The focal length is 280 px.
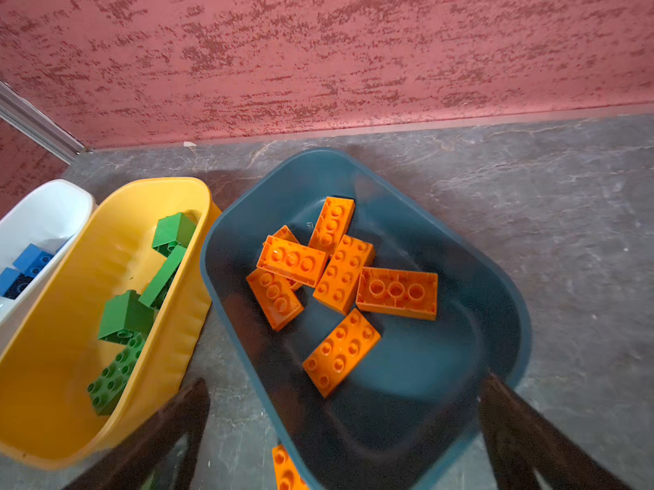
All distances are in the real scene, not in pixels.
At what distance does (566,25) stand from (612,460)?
12.65 inches

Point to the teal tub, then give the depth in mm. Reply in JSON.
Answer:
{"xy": [418, 364], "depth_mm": 216}

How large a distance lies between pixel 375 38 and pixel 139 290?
0.377 metres

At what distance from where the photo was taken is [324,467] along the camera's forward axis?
16.8 cm

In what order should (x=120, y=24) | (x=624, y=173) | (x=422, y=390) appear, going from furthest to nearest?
(x=120, y=24)
(x=624, y=173)
(x=422, y=390)

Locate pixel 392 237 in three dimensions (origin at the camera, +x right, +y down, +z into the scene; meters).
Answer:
(0.064, -0.007, 0.265)

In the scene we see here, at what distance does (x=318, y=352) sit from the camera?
235 millimetres

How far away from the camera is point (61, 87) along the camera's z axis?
1.509ft

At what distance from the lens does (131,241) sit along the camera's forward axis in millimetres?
360

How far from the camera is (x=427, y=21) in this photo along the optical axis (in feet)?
0.847

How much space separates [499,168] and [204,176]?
380 mm

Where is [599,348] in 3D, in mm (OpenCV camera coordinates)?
(194, 69, 188)

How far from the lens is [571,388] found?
0.184 meters

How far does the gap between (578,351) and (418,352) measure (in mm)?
111

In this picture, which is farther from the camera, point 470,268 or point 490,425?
point 470,268

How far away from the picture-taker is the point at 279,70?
0.340m

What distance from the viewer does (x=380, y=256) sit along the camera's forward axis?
0.266 meters

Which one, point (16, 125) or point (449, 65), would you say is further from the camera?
point (16, 125)
